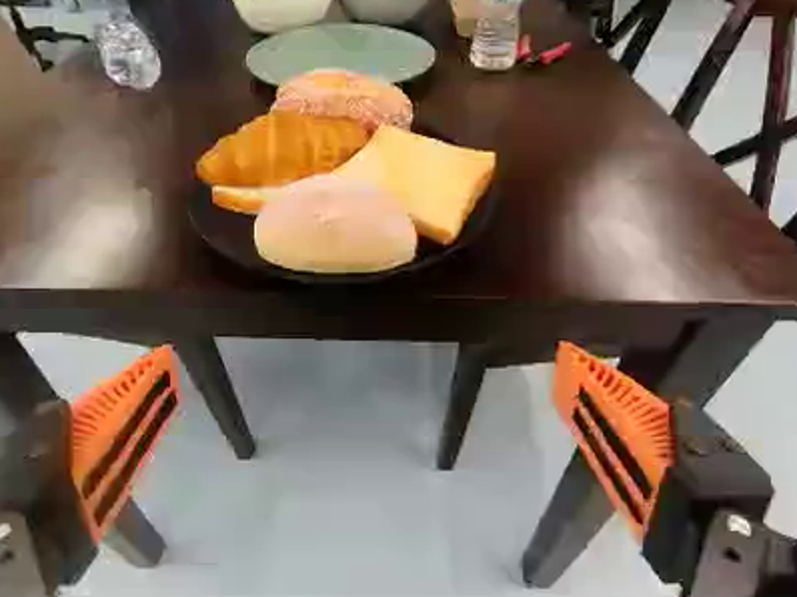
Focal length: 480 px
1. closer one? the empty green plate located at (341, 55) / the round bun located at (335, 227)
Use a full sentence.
Measured from the camera, the closer of the empty green plate located at (341, 55) and the round bun located at (335, 227) is the round bun.
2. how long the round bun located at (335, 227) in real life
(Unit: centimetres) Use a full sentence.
Tip to tip, the round bun located at (335, 227) measures about 10.8 centimetres.
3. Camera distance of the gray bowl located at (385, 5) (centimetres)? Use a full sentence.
The gray bowl located at (385, 5) has a depth from the camera of 73.3 centimetres.
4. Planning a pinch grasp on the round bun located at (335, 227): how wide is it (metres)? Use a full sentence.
The width of the round bun located at (335, 227) is 0.068 metres.
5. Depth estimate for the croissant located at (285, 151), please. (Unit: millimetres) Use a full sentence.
The range from the camera to the croissant located at (285, 151) is 379 millimetres.
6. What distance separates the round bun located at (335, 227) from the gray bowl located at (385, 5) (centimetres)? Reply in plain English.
Straight-line distance, the round bun located at (335, 227) to the gray bowl located at (385, 5): 56.5 centimetres.
